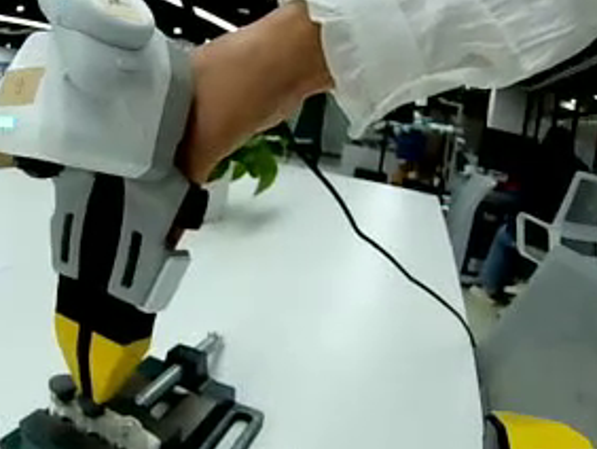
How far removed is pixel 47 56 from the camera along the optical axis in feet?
0.435

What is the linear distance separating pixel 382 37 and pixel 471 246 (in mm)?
2939

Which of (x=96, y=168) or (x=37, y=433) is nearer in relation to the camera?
(x=96, y=168)

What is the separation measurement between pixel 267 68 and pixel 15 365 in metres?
0.314

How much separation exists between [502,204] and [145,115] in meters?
2.863

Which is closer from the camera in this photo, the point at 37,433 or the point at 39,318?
the point at 37,433

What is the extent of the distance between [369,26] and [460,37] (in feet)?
0.147

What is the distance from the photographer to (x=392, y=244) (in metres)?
0.938

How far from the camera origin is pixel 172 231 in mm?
193

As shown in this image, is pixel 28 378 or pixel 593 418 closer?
pixel 593 418

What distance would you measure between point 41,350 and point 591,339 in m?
0.499

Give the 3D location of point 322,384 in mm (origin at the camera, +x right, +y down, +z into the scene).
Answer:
(25, 147, 396)

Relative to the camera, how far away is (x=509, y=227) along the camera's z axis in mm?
2638

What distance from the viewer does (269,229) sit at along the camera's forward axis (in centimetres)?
89.8

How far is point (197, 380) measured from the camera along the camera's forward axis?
31.6 centimetres

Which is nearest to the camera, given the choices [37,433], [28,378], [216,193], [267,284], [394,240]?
[37,433]

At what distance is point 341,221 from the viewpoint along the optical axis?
1.108m

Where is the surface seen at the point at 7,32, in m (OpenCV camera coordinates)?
(-3.841, -2.665, 4.728)

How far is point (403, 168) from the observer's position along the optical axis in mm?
4589

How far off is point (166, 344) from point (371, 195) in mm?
1224

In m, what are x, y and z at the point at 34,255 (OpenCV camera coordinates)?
(-0.362, 0.042, 0.542)

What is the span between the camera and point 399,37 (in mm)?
192

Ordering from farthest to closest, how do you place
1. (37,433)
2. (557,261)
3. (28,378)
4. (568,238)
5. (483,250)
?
(483,250), (568,238), (557,261), (28,378), (37,433)
